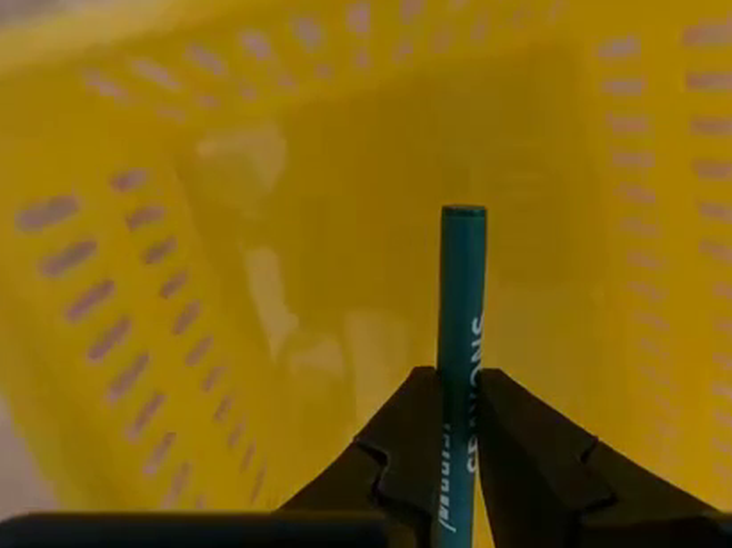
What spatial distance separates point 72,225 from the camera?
0.282 feet

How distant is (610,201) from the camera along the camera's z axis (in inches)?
4.78

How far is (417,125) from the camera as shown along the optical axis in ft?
0.390

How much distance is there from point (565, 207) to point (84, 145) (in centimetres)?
9.2

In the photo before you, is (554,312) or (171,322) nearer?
(171,322)

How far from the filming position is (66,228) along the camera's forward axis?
85 millimetres

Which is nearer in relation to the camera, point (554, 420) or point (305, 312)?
point (554, 420)

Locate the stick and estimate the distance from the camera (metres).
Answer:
(460,353), 0.096 metres

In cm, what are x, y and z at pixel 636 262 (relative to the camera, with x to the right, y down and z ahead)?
(5.9, -0.3, 12.1)

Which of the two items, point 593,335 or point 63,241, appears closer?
point 63,241

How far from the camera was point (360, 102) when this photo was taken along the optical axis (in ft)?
0.384

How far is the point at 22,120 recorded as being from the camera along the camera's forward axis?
2.96 inches

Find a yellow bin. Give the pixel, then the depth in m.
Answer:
(111,273), 0.093 m

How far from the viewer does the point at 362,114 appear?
11.8 centimetres

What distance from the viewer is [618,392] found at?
0.136 metres

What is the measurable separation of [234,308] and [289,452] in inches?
1.51

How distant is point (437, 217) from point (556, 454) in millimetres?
65

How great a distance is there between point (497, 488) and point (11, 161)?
8.1 centimetres

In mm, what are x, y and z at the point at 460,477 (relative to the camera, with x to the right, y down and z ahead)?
(17, 36, 99)
